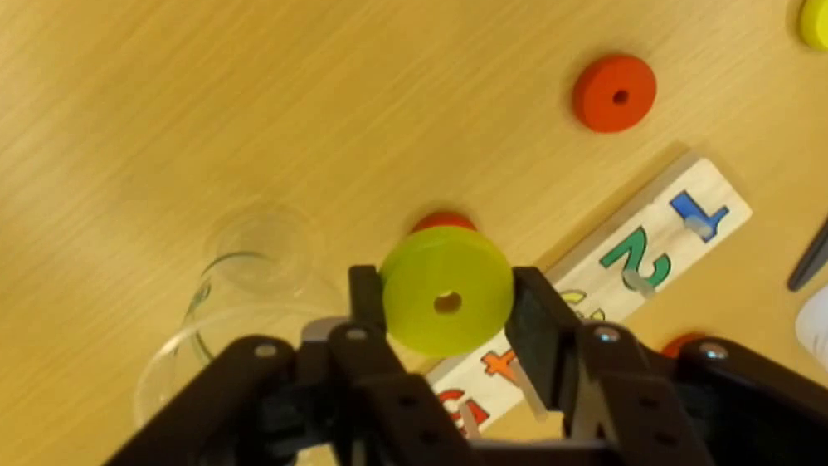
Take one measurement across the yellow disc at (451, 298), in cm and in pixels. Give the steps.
True size ≈ 3.6 cm
Endpoints: (397, 244), (491, 338)
Size in the image = √((491 - 397)² + (338 - 244)²) = 133 px
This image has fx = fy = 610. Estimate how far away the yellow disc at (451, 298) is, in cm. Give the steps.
Distance from the camera = focal length · true size / size in the image = 610 · 3.6 / 133 = 16.5 cm
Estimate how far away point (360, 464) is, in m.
0.104
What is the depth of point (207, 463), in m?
0.091
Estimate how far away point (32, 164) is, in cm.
27.5
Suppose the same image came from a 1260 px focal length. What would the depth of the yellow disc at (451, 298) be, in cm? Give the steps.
Distance from the camera = focal length · true size / size in the image = 1260 · 3.6 / 133 = 34.1 cm
